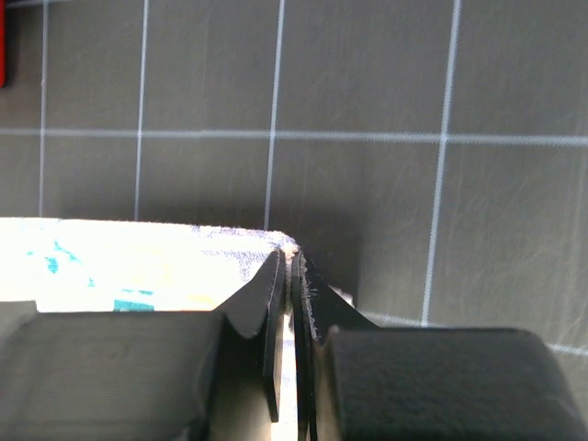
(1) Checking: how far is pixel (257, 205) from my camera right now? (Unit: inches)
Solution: 9.5 in.
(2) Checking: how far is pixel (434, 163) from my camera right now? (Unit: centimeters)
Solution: 20.4 cm.
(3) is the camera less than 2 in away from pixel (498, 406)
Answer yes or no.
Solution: Yes.
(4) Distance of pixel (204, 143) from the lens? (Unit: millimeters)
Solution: 252 mm.
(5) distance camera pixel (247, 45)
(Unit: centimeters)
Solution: 23.8 cm.
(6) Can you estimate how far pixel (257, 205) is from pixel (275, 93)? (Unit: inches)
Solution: 2.9 in.
